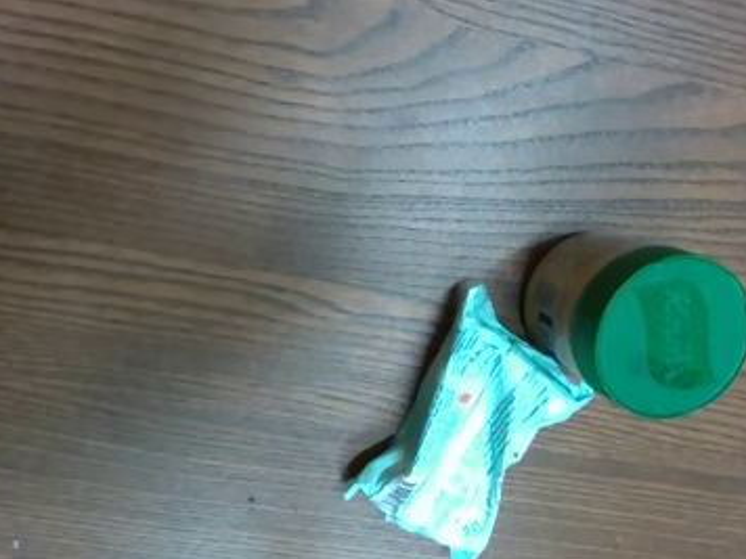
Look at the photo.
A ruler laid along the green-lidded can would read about 94 mm.
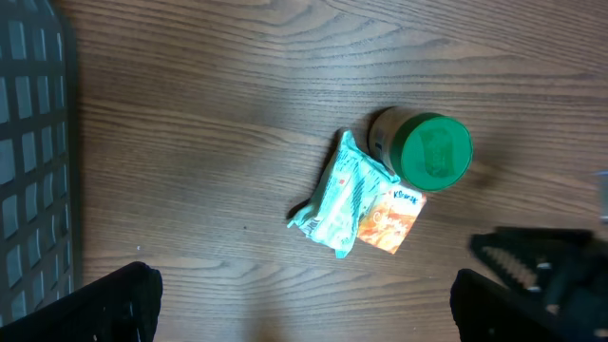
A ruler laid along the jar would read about 97 mm.
